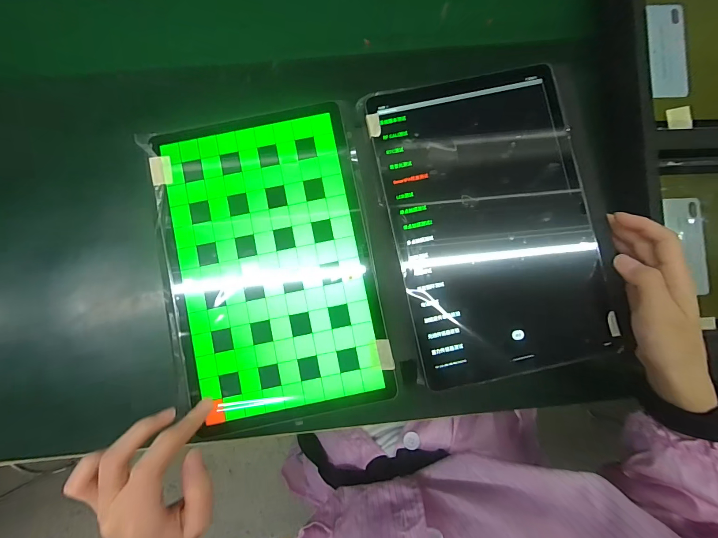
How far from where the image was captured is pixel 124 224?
1.231 feet

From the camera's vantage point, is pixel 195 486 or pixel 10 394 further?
pixel 10 394

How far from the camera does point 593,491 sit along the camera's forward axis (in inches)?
9.71

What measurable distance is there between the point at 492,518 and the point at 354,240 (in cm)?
23.2

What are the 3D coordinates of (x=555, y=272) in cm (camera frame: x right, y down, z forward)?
(16.6, 0.3, 28.6)

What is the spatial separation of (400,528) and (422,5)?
517 millimetres

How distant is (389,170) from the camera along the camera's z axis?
0.949 feet

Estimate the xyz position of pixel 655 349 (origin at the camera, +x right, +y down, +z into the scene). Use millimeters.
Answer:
(229, 62, 261)

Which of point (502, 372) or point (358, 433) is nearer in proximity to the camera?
point (502, 372)

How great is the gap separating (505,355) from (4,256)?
1.675 feet

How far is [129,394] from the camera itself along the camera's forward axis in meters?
0.34

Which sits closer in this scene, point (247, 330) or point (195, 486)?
point (195, 486)

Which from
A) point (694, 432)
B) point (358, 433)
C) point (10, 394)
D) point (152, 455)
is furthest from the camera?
point (358, 433)

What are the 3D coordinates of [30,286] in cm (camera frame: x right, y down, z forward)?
(-34.5, 1.9, 35.6)

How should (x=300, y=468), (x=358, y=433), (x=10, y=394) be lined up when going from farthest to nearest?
(x=300, y=468) > (x=358, y=433) > (x=10, y=394)

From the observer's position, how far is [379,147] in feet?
0.95

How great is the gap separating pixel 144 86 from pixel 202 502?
0.39 m

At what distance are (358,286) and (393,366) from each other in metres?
0.07

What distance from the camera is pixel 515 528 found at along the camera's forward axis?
0.761 feet

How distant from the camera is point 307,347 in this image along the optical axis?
27.8 cm

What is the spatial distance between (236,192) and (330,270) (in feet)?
0.34

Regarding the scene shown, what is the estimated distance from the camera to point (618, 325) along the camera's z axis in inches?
11.02

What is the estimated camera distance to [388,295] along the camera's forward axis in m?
0.29
